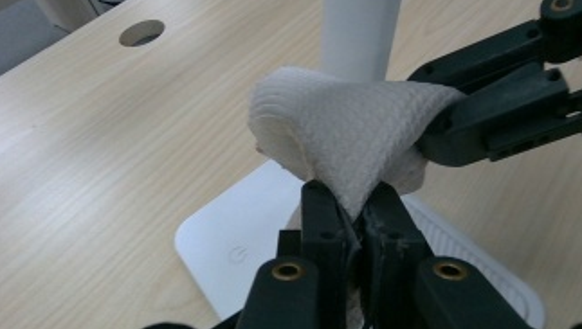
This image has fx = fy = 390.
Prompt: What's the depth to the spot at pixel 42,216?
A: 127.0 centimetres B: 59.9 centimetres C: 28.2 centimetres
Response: C: 28.2 centimetres

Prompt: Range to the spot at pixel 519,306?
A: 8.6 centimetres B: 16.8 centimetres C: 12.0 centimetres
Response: B: 16.8 centimetres

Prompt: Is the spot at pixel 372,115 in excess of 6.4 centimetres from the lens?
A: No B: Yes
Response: B: Yes

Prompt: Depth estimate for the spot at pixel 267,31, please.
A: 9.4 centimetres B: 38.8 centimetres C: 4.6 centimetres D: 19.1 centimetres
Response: B: 38.8 centimetres

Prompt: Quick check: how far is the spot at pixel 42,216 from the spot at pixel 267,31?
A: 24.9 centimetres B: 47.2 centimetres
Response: A: 24.9 centimetres

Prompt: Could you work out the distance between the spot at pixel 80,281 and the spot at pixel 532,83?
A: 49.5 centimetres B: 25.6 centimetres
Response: B: 25.6 centimetres

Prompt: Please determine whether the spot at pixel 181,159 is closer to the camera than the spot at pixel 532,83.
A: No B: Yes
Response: A: No

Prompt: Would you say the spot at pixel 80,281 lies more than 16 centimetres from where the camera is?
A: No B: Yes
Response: B: Yes

